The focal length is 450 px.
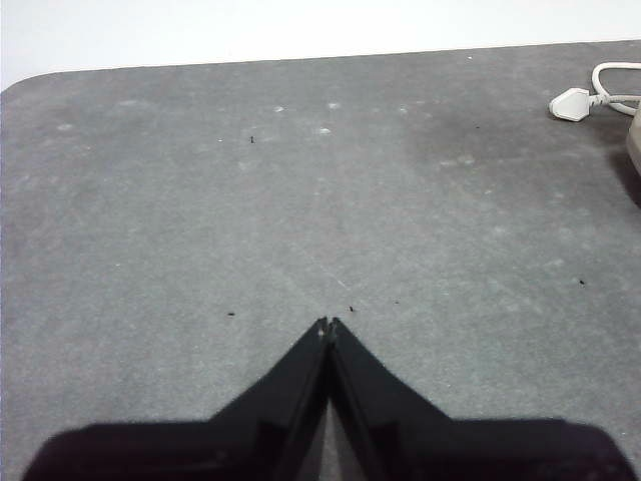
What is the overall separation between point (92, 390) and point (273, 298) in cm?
10.7

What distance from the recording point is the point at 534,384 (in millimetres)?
228

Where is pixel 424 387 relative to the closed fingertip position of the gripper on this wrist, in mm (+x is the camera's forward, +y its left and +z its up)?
(105, -47, -44)

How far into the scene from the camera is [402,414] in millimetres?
80

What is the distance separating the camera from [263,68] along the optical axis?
0.653m

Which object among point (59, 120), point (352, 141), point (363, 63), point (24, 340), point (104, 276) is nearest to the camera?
point (24, 340)

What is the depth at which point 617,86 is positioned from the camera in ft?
1.828

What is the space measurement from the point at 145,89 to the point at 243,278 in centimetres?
41.5

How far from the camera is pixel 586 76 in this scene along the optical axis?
0.585m

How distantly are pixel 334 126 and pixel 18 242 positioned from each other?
0.304m

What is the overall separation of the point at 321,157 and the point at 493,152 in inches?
6.36

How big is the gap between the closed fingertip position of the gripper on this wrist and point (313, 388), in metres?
0.028

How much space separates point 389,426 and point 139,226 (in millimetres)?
324

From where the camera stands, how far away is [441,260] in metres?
0.306

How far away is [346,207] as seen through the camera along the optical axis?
359 millimetres

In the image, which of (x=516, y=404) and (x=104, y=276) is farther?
(x=104, y=276)

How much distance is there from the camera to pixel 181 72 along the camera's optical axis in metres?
0.646

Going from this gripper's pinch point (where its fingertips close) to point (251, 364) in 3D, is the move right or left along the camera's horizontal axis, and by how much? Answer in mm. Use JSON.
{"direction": "left", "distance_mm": 41}

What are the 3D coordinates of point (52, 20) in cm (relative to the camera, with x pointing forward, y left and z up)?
(62.9, 38.1, 30.5)

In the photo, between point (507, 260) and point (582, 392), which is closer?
point (582, 392)

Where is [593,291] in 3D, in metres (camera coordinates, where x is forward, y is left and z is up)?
(0.280, -0.162, -0.031)

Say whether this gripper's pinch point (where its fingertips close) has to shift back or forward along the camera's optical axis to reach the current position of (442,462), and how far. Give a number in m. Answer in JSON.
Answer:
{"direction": "back", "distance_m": 0.071}

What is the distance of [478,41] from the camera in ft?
2.308

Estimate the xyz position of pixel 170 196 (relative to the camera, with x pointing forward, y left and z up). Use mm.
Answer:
(379, 131, 37)

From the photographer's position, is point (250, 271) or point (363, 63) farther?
point (363, 63)

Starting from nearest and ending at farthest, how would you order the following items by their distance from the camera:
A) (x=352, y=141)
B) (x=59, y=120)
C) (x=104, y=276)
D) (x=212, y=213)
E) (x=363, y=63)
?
(x=104, y=276) < (x=212, y=213) < (x=352, y=141) < (x=59, y=120) < (x=363, y=63)

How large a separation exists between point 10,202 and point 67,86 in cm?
30.5
